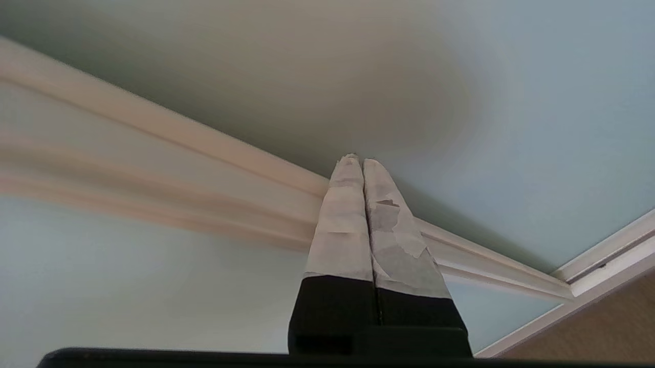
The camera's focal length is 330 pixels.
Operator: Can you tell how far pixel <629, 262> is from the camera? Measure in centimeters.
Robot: 48.0cm
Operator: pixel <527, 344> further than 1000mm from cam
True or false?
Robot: False
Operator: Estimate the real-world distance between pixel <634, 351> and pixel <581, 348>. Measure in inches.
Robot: 2.7in
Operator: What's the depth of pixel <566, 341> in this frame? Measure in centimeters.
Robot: 57.6cm
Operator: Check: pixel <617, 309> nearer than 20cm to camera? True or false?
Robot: False
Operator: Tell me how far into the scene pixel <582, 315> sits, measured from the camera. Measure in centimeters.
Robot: 57.1cm
